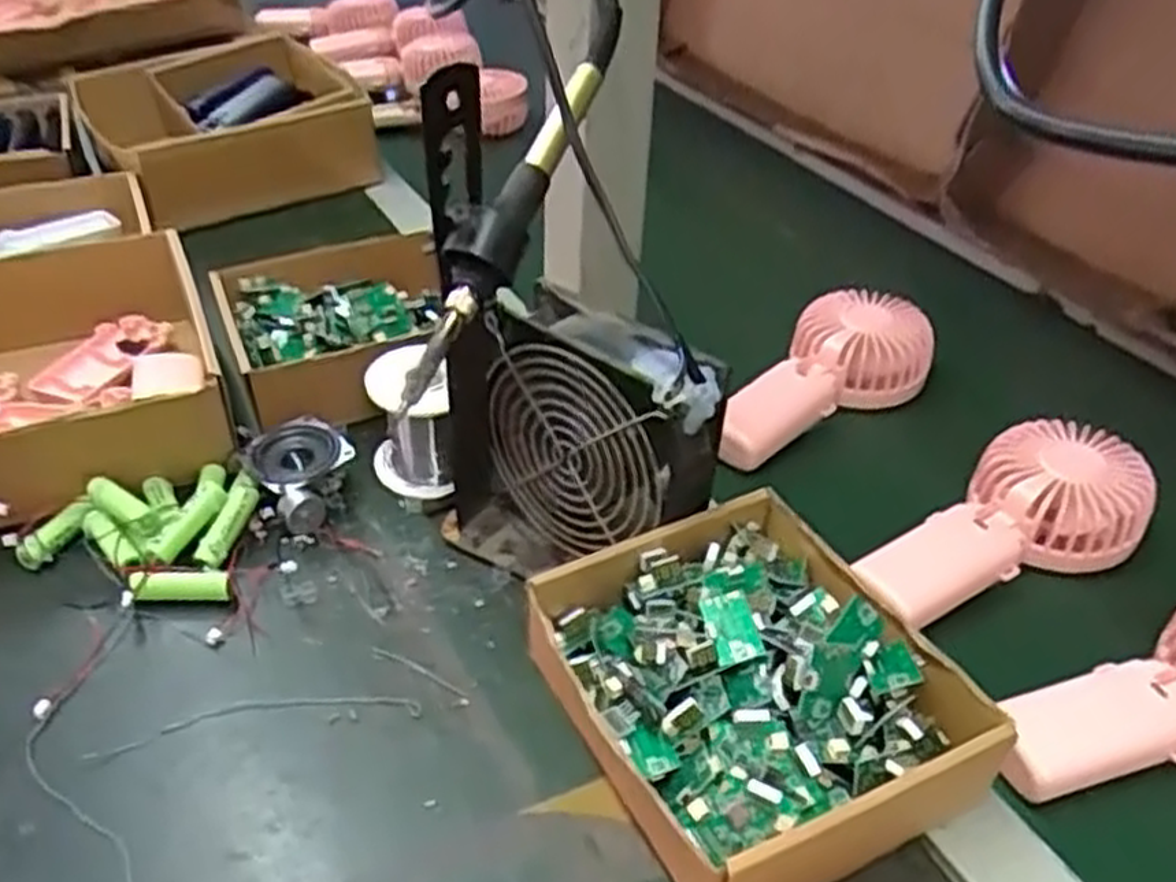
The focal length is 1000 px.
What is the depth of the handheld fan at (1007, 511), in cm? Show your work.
Edges: (910, 628), (1124, 440)
Physical size ≈ 14.9 cm
Size in pixels = √((1124 - 910)² + (628 - 440)²) = 285 px
Distance = focal length × physical size / size in pixels = 1000 × 14.9 / 285 = 52.3 cm
